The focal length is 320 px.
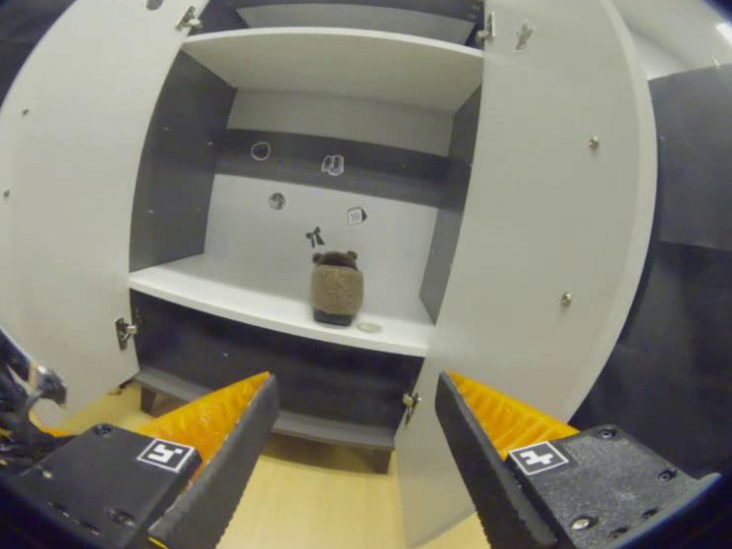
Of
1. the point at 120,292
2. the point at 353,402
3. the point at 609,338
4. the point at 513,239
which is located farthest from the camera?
the point at 353,402

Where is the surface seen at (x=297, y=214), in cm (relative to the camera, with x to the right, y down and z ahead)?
(-14.9, -14.6, 66.1)

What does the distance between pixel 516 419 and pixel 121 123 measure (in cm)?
53.6

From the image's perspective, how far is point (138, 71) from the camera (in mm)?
268

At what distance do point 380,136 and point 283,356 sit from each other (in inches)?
22.94

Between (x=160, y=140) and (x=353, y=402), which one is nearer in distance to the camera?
(x=160, y=140)

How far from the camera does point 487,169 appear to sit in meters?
0.32

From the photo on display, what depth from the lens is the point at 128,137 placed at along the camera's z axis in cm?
31.7

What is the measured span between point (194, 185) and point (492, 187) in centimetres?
56.7

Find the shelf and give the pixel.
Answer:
[238,299]

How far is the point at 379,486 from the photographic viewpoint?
45.5 centimetres

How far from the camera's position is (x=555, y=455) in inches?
2.58

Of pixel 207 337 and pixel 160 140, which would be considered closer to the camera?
pixel 160 140

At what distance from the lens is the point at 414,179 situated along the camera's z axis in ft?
2.09

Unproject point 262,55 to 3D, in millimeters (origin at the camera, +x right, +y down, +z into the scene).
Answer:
(-180, -435, 404)

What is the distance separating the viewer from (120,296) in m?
0.39

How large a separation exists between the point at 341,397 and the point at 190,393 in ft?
0.91

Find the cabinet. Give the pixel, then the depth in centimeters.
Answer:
[335,141], 62.3 centimeters

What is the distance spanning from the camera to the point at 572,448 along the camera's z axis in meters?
0.07
